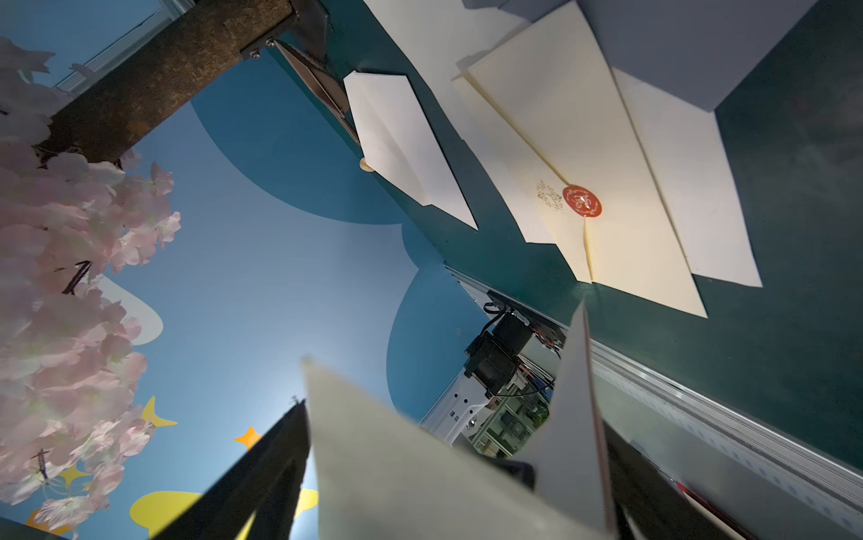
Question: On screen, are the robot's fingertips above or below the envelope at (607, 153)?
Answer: Below.

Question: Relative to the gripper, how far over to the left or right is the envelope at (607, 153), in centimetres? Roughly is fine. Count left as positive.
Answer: -10

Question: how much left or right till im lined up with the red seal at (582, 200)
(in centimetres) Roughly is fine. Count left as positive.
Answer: -11

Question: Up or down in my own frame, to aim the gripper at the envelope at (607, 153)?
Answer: up

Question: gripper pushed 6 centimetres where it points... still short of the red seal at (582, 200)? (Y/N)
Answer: Y.

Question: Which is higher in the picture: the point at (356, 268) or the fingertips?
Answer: The point at (356, 268).

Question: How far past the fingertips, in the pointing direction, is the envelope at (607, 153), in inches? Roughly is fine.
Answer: 5

